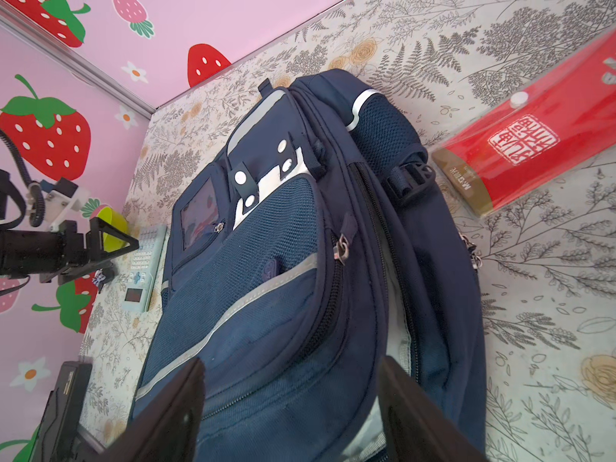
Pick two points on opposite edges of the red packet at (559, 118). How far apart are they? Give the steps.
Real size ~ 7.9 cm
Opposite edges: (534, 81), (587, 158)
Size in the image = sqrt((587 - 534)**2 + (158 - 81)**2) = 93 px
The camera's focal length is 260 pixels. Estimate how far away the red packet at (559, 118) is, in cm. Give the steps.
Distance = focal length * real size / size in the image = 260 * 7.9 / 93 = 22.1 cm
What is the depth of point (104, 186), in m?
0.713
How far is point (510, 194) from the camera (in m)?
0.225
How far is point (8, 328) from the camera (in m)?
0.553
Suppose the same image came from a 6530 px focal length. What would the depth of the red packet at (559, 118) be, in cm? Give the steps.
Distance = focal length * real size / size in the image = 6530 * 7.9 / 93 = 554.7 cm
